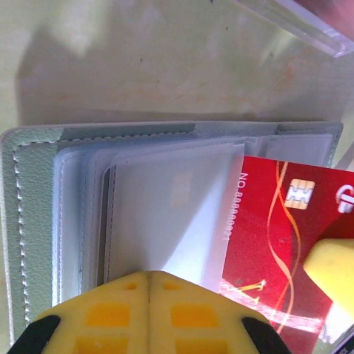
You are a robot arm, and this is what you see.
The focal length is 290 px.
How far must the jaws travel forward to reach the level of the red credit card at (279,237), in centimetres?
About 1.7 centimetres, forward only.
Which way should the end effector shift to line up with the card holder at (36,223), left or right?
Left, no doubt.
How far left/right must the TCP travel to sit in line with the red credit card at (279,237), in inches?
My estimate is 1.9 inches right.
